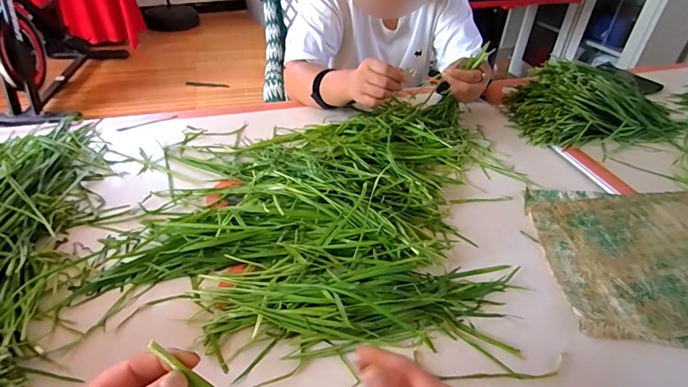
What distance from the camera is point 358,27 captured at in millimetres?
960

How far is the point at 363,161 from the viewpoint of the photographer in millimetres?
657

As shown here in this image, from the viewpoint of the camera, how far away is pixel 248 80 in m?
2.625

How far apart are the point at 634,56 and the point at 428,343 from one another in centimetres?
220.6

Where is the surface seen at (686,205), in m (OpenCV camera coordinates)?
(0.527, 0.019, 0.602)

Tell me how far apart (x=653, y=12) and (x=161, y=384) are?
2522 mm

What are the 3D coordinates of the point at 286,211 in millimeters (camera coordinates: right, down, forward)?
(-78, 25, 548)

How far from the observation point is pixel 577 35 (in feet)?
7.525

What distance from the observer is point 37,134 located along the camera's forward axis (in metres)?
0.733

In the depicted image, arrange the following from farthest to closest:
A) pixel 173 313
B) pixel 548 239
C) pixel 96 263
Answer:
pixel 548 239 → pixel 96 263 → pixel 173 313

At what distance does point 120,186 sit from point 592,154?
32.07 inches

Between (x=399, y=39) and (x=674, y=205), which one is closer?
(x=674, y=205)

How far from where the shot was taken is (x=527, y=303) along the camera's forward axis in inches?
18.99

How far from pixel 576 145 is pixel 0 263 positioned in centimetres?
89.3

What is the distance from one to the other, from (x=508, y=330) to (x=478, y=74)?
0.435m

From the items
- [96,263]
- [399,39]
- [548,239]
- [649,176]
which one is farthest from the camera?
[399,39]

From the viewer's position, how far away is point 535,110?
2.553 ft

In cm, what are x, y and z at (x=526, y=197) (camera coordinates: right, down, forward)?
(29.3, 0.7, 63.4)

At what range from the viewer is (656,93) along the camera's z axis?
0.962 meters

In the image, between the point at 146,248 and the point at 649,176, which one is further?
the point at 649,176

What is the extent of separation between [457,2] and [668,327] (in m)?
0.784

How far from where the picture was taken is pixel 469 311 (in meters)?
0.469

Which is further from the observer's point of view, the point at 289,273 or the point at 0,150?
the point at 0,150
